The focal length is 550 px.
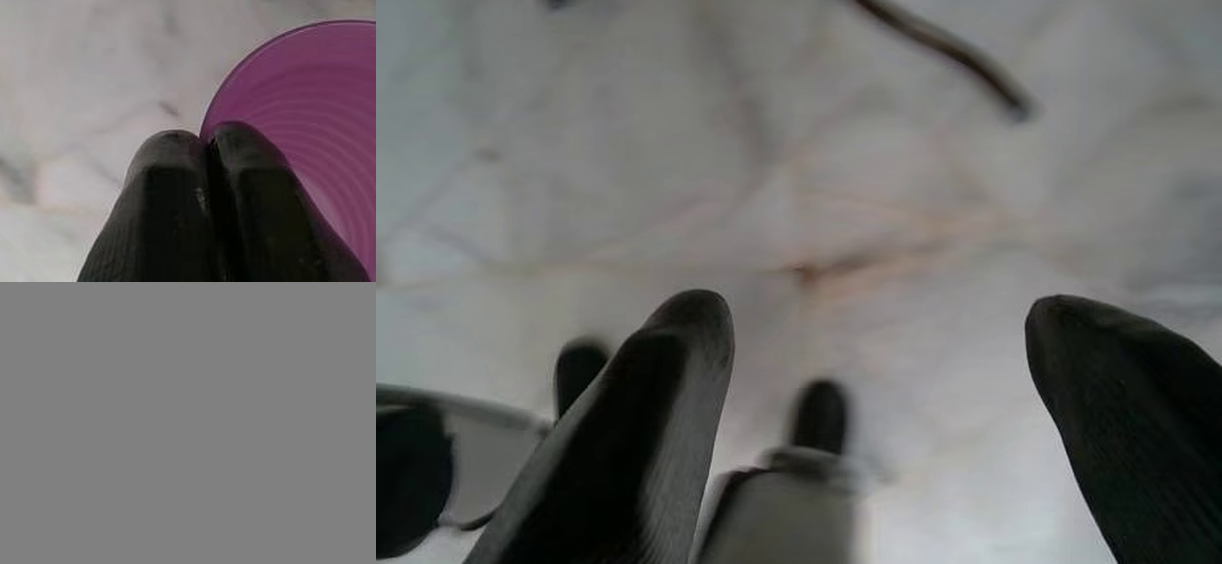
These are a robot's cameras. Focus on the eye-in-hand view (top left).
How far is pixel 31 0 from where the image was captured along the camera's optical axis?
81.2cm

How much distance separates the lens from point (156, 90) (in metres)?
0.79

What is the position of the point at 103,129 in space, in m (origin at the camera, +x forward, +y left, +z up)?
(0.773, 0.121, 0.018)

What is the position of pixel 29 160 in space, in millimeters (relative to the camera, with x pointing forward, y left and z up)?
(760, 224, -28)

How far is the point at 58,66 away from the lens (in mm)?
795

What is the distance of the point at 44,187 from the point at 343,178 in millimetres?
646

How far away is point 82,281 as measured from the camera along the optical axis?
67 millimetres

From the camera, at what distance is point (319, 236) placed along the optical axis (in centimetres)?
6.6

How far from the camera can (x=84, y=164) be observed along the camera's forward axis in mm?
758

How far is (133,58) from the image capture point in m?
0.80

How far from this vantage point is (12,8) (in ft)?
2.66

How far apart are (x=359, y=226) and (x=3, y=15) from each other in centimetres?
76.7

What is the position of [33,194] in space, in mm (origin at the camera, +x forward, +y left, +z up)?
(746, 214, -74)

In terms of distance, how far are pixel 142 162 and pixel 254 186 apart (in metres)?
0.02

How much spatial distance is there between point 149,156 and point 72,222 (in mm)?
680

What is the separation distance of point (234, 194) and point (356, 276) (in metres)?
0.02

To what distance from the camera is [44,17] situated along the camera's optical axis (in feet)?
2.65
